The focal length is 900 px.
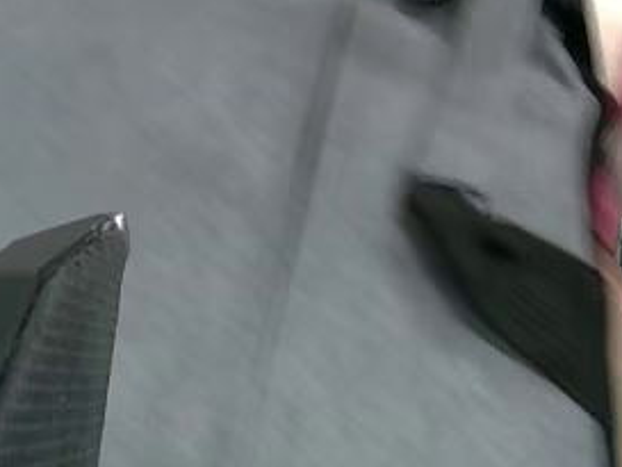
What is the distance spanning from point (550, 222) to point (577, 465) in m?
0.07

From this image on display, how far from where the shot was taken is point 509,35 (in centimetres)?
27.0

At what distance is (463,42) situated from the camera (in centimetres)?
26.7

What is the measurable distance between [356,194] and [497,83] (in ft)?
0.21

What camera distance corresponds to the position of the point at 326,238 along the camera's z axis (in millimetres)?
214

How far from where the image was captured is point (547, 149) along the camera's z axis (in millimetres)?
248

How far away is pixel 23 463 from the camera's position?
0.07 m

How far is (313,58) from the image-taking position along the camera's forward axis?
255 millimetres

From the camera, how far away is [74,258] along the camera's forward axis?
8.4 cm

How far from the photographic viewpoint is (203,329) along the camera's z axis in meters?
0.19

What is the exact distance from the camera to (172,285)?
0.20 m

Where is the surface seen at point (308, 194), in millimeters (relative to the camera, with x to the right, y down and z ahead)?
(0, -10, 221)

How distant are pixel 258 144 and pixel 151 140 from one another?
27 millimetres

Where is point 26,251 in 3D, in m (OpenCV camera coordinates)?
(-0.027, 0.002, 0.085)

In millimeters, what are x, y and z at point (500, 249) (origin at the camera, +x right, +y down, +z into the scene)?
(45, 3, 216)

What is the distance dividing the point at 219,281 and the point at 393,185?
0.176ft

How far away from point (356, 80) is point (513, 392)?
99 millimetres

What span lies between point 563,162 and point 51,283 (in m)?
0.20
